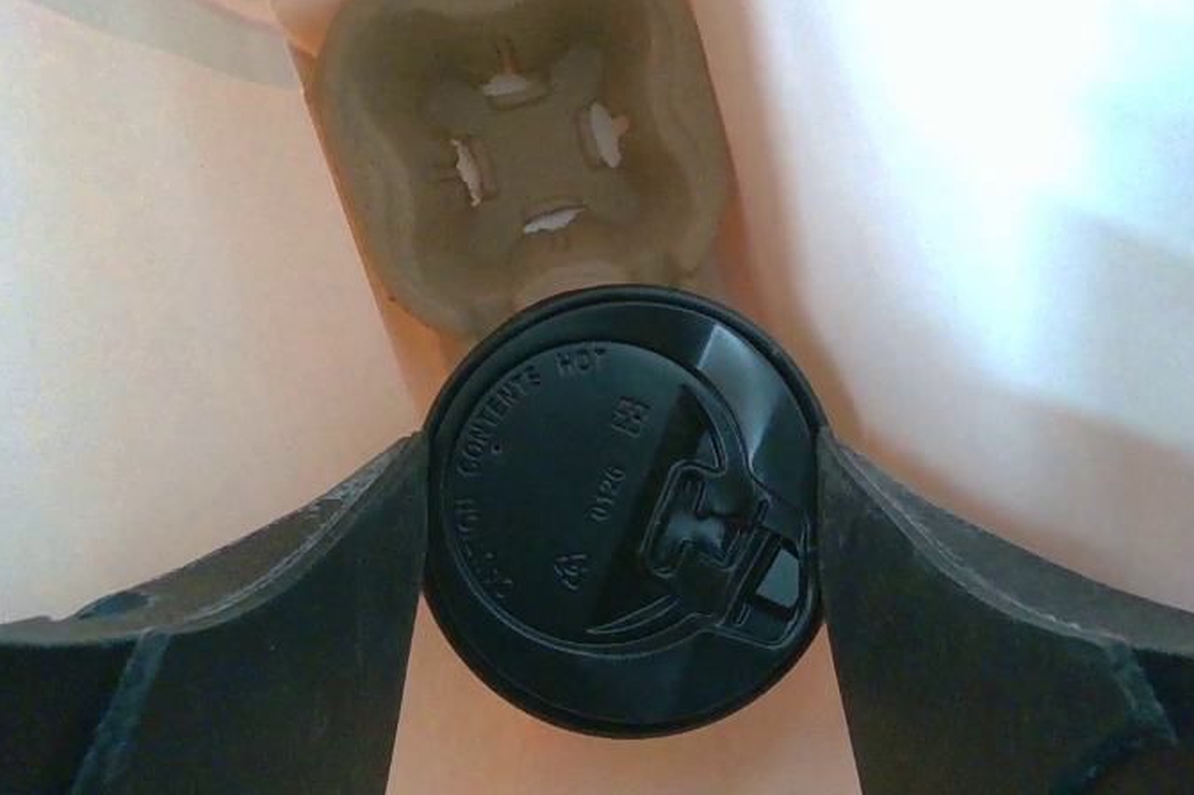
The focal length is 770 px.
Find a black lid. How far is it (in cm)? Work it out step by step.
Position in the image: (622, 594)
Edge pixels: (625, 287), (625, 735)
Span in pixels = 735 − 287 = 448 px
Real span ≈ 9.0 cm
Depth = focal length × real span / span in pixels = 770 × 9.0 / 448 = 15.5 cm
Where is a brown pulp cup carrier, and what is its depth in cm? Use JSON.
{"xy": [512, 109], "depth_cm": 20.4}
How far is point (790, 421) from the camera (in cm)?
15.5
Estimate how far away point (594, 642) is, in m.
0.148
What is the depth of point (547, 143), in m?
0.206
